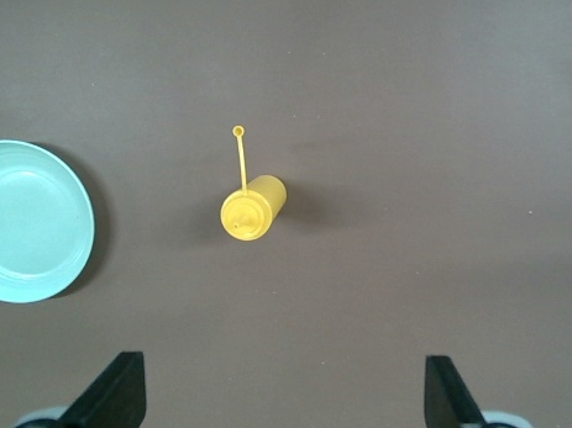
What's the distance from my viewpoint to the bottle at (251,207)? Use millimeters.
429 millimeters
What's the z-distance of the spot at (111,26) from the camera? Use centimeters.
56.4 centimeters
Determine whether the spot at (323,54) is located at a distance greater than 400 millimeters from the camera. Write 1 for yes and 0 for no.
1
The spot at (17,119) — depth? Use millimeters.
596 millimeters
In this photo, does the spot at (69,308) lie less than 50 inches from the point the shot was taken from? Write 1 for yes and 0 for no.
1
